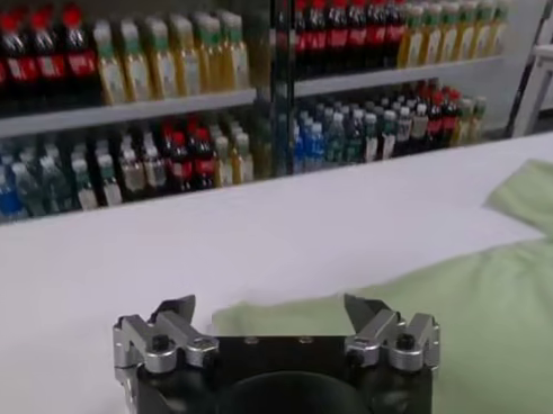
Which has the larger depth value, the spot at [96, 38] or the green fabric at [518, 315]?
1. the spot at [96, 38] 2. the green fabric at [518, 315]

1. the spot at [96, 38]

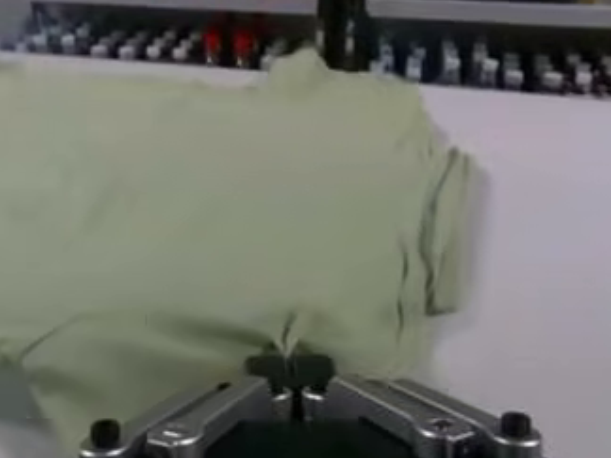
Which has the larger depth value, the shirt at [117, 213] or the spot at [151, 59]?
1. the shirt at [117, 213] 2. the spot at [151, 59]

2. the spot at [151, 59]

